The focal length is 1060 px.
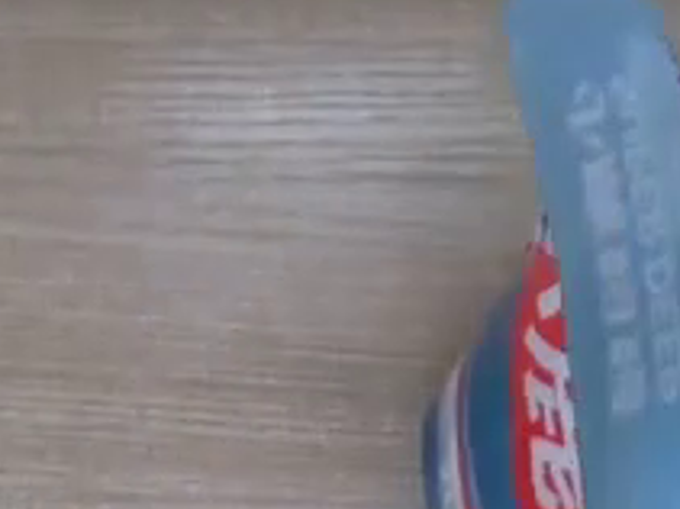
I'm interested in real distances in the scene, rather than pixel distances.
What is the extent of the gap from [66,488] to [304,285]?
8.5 centimetres

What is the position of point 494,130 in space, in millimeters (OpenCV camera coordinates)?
(41, -34, 300)

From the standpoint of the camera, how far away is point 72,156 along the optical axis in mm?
288

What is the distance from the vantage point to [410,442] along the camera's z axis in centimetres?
28.9

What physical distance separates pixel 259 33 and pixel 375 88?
0.117 feet

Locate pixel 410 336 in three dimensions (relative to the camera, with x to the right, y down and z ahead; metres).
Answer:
(0.018, 0.023, 0.292)

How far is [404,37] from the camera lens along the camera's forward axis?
301 mm

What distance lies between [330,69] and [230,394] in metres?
0.09

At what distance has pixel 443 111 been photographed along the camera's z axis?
299 mm

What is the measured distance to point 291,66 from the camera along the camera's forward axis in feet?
0.97

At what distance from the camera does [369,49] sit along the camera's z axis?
29.9 centimetres

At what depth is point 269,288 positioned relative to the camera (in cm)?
28.9

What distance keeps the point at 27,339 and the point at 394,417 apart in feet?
0.34

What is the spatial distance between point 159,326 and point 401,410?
0.228ft

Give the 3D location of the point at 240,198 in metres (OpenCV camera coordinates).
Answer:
(-0.028, -0.015, 0.291)

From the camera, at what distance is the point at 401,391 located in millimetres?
290

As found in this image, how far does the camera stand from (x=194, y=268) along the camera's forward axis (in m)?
0.29

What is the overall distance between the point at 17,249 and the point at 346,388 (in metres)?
0.10
